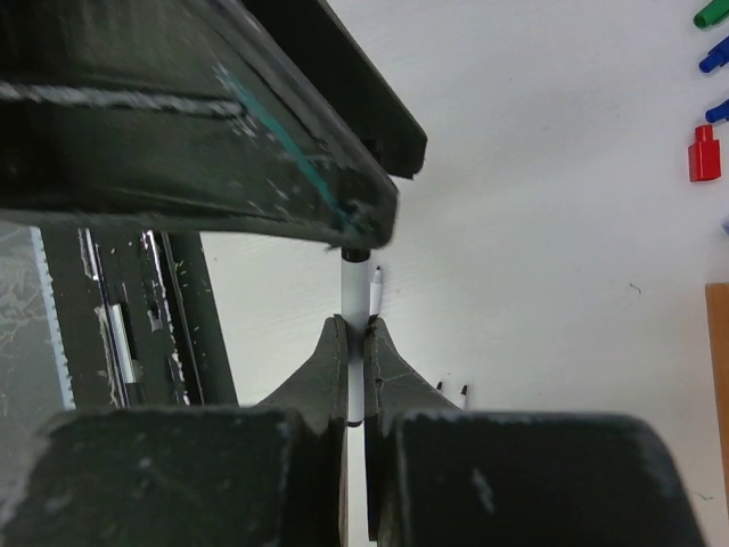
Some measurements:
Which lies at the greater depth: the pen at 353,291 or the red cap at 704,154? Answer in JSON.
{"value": "red cap"}
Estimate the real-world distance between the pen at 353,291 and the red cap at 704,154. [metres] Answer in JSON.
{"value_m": 0.27}
